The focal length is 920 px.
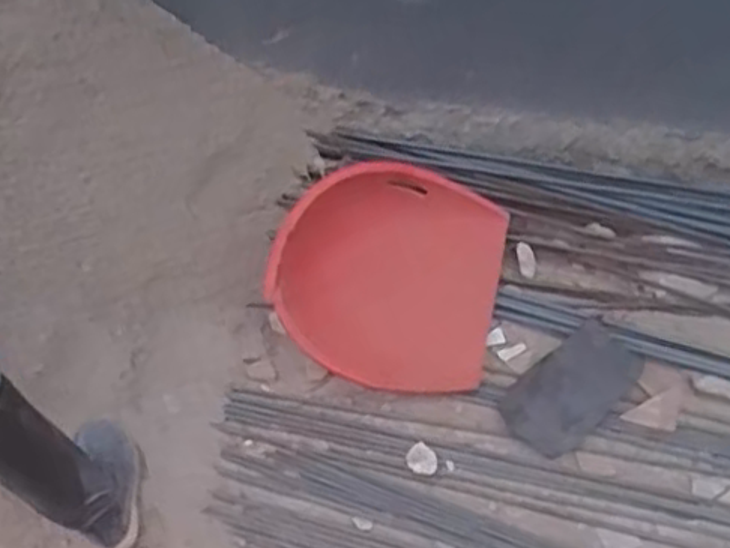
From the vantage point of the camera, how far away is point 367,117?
2023 millimetres

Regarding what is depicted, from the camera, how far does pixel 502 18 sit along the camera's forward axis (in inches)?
72.18

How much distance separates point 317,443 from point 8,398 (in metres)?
0.562

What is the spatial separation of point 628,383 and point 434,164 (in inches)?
23.58

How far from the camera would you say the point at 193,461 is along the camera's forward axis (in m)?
1.701

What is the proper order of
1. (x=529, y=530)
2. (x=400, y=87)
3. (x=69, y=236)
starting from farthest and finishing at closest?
1. (x=400, y=87)
2. (x=69, y=236)
3. (x=529, y=530)

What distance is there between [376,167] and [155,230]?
464 mm

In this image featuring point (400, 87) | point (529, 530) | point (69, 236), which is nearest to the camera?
point (529, 530)

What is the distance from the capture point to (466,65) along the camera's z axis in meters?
1.916

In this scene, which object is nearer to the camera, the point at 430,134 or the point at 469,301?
the point at 469,301

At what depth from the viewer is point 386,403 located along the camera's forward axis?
174.3 centimetres

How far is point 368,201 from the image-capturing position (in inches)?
73.34

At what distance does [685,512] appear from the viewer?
156.7 centimetres

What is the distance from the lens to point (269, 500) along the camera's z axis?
165.8cm

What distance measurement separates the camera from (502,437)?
1653 mm

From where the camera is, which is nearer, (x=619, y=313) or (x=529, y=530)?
(x=529, y=530)

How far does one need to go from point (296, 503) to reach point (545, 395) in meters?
0.493

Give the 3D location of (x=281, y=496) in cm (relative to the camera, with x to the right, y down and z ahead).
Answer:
(-15.0, 40.0, 165.6)

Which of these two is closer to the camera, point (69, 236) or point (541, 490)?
point (541, 490)

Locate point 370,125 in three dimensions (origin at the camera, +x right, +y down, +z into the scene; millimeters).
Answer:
(12, -327, 2018)

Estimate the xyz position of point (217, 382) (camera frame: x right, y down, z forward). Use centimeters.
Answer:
(-28.9, 21.2, 180.3)

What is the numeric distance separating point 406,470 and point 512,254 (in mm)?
502

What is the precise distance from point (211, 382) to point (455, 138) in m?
0.741
